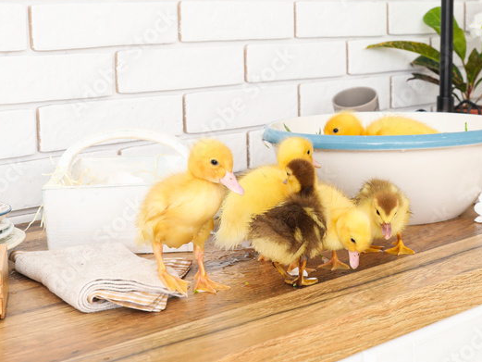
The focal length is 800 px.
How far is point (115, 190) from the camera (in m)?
0.912
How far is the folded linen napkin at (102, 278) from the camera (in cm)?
77.1
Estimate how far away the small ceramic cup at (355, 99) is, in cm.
151.3
